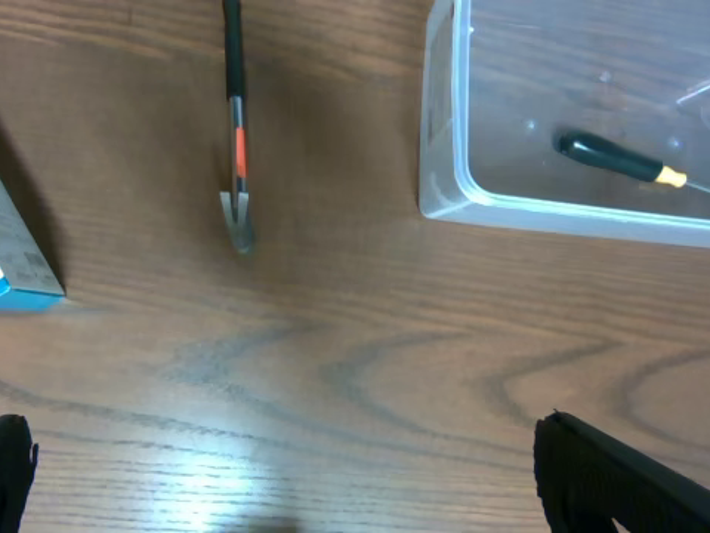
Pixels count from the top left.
Query: Sideways move to line up with the yellow-and-black screwdriver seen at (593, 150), please. Tell me briefly.
Result: Roughly 21.9 cm to the right for the yellow-and-black screwdriver.
Query: how far do the fingers have to go forward to get to the yellow-and-black screwdriver
Tell me briefly.
Result: Estimated 28.6 cm.
